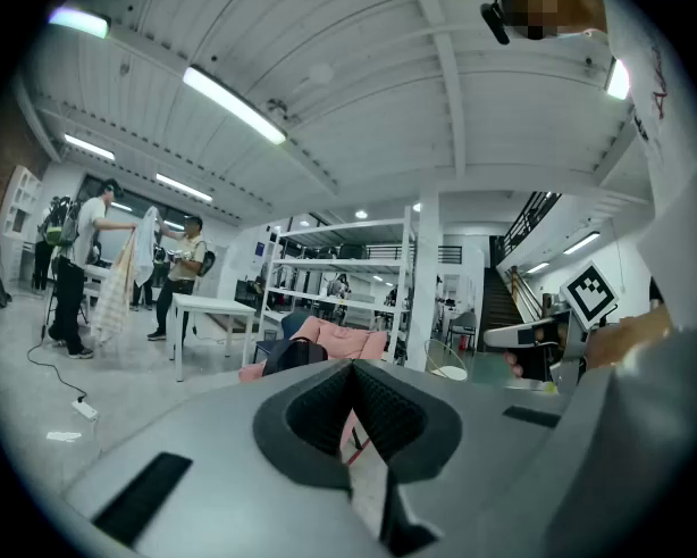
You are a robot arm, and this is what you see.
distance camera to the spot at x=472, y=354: 9.1 ft
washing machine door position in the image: can't see any washing machine door
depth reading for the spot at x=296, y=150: 6.3 ft
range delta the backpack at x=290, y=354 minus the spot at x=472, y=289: -8.5 ft
